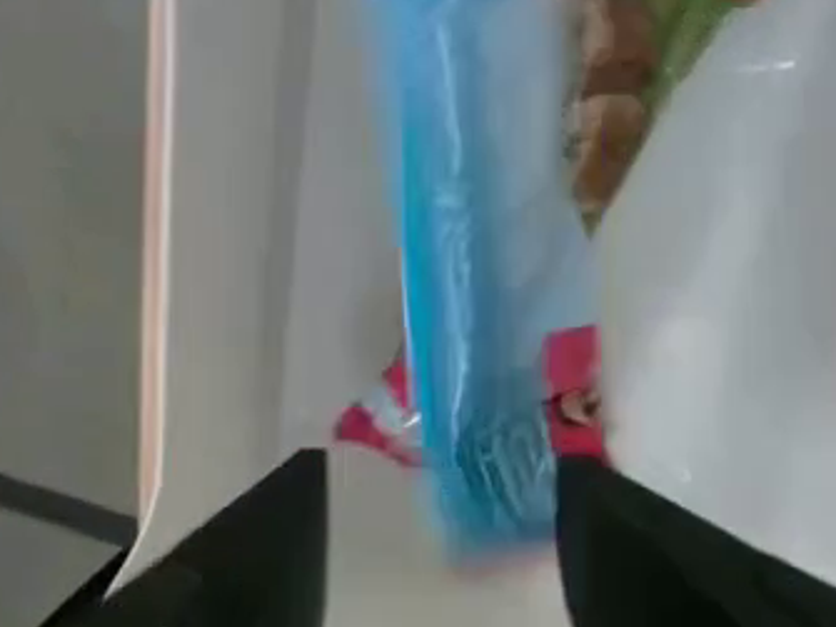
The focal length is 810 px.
Relative to the gripper's current aim, how far over and up or down is the blue bar at <457, 263>? Report lengths in centimetres. Right by 0.5 cm / up by 2.1 cm.
How far should the end effector advance along its axis to be level with the blue bar at <457, 263>? Report lengths in centimetres. 3.9 cm.
